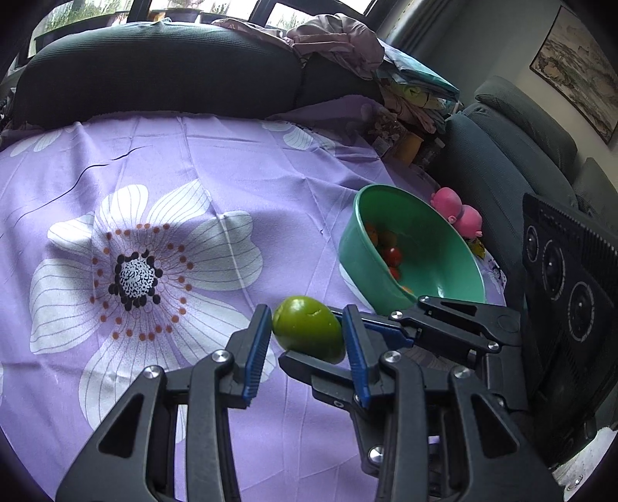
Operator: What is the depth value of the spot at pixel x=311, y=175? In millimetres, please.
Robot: roughly 372 millimetres
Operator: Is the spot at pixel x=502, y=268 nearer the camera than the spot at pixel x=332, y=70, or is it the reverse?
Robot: the spot at pixel x=332, y=70
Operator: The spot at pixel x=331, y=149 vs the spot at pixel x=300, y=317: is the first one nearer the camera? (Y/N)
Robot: N
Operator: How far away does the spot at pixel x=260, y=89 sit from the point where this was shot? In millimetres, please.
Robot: roughly 438 millimetres
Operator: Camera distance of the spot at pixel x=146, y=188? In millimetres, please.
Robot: roughly 209 millimetres
